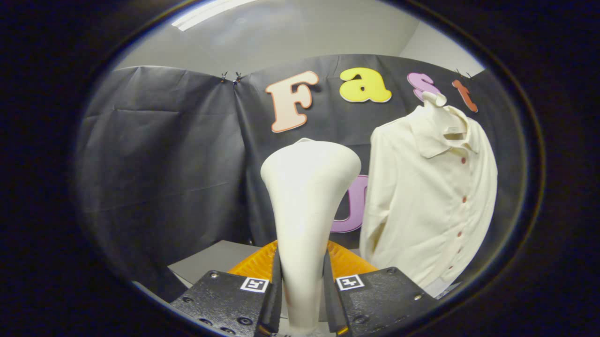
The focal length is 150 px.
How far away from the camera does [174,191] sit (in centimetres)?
43.2

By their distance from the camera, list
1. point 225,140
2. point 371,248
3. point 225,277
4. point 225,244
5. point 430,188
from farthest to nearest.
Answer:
point 225,140 → point 225,244 → point 371,248 → point 430,188 → point 225,277

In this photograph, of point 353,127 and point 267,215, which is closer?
point 353,127

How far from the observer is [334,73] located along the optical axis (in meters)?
0.56

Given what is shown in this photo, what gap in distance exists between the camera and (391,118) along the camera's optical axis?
1.714 ft

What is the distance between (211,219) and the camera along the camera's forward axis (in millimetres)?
518

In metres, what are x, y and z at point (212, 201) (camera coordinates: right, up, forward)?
(-0.369, -0.125, 0.536)

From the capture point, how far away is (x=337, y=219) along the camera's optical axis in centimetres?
63.5

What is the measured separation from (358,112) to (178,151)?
29.95 inches

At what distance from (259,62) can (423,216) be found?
1101 mm

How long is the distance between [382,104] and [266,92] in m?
0.55

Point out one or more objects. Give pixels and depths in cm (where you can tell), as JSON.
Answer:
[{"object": "grey tabletop", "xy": [211, 260], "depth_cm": 34.6}, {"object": "cream long-sleeved shirt", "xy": [429, 197], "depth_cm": 21.8}, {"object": "cream garment steamer", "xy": [306, 210], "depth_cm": 11.0}, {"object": "pale hanger", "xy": [435, 99]}, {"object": "black cloth wall", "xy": [164, 154]}]

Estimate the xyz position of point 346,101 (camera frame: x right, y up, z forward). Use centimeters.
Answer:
(17.9, 35.2, 56.2)

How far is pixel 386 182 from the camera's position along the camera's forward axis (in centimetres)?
25.4

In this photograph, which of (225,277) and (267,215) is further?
(267,215)

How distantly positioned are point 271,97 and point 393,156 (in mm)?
632

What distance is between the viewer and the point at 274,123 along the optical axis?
644 mm

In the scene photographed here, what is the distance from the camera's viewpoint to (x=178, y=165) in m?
0.46
